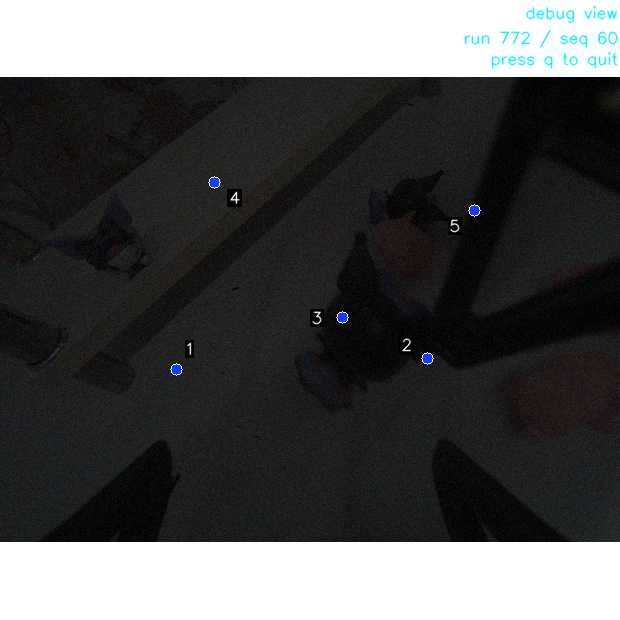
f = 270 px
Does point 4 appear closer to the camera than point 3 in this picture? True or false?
False
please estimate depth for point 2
10.2 centimeters
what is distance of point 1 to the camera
22.6 centimeters
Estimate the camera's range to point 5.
7.2 centimeters
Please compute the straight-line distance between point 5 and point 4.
22.6 centimeters
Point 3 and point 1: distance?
18.0 centimeters
